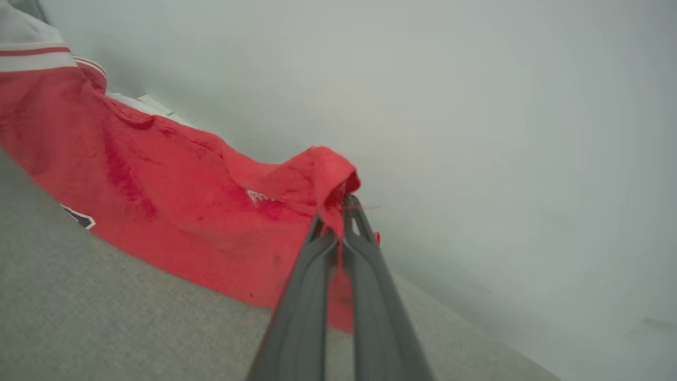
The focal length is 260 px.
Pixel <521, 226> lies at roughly 333 mm from the camera.
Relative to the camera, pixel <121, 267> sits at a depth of 188 mm.
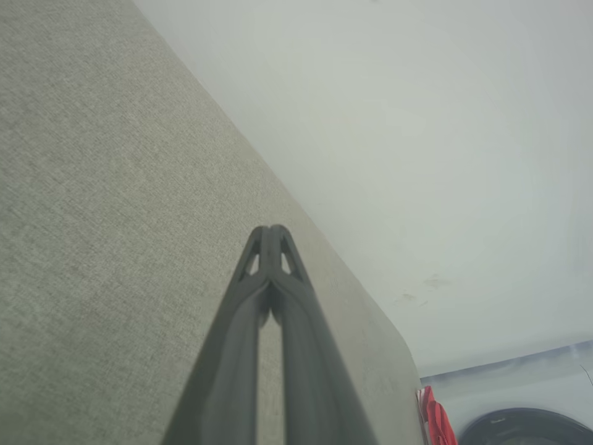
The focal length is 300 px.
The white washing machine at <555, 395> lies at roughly 979 mm from the camera.
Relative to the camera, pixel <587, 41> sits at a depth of 494 mm.
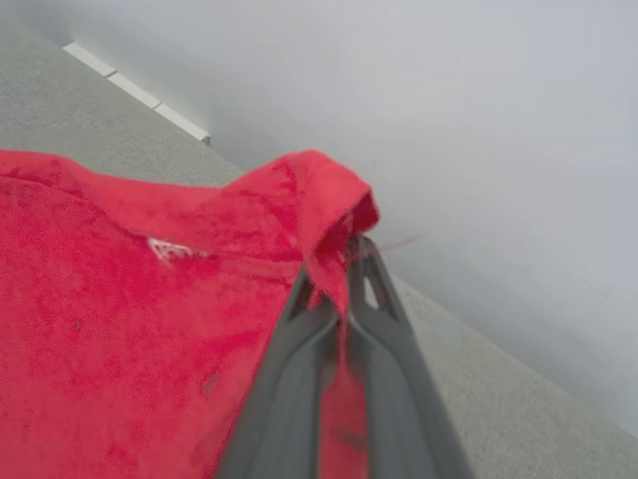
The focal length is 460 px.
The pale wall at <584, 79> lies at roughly 334 mm from the camera.
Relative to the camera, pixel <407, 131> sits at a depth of 452 mm.
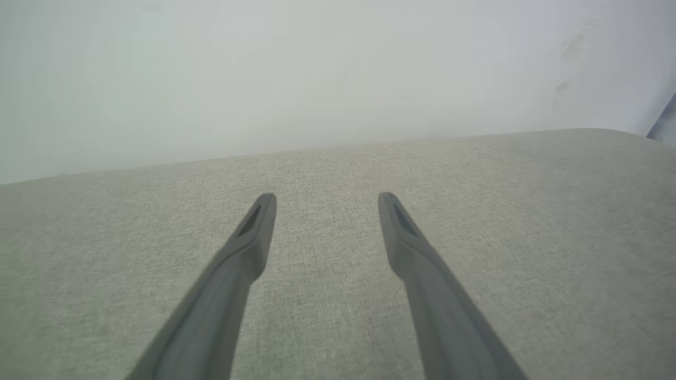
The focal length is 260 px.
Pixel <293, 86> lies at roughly 469 mm from the camera.
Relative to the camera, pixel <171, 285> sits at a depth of 156 mm.
